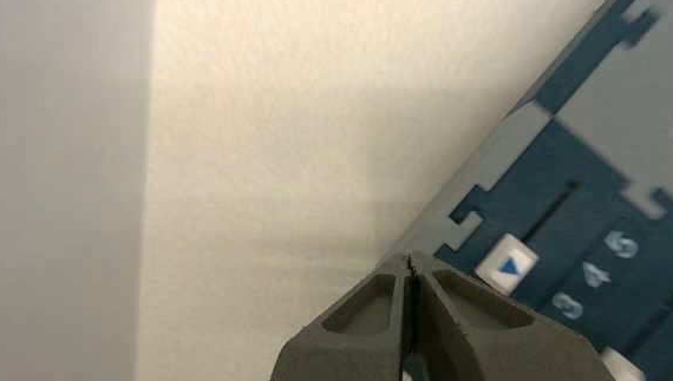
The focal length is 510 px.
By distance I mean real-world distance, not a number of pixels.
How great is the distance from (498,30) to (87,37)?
0.23m

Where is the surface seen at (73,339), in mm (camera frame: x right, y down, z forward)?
(-148, 84, 301)

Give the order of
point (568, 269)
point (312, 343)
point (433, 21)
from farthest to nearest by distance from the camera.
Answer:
point (433, 21) > point (568, 269) > point (312, 343)

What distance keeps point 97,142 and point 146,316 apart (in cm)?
10.2

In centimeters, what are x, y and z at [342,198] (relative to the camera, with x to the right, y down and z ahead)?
(0.4, 0.4, 27.9)

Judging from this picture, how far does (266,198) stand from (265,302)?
0.188 ft

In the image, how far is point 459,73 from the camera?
0.27 m

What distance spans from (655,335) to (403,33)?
7.34 inches

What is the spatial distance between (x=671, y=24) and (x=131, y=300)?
0.955 feet

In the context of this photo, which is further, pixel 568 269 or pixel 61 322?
pixel 61 322

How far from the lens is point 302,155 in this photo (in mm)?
282

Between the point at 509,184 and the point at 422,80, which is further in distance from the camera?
the point at 422,80

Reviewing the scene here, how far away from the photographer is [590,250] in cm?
17.6

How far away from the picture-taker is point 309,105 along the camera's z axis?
0.28 m

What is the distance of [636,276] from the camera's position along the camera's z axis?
0.570ft

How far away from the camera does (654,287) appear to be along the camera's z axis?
0.17 metres

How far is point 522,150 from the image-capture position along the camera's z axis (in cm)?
18.0

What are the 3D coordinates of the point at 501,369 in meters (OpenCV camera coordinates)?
(0.024, 0.026, 0.074)

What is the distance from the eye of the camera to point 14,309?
305mm

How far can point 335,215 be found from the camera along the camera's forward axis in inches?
11.01

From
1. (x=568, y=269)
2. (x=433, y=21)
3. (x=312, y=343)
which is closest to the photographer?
(x=312, y=343)

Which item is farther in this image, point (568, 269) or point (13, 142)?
point (13, 142)
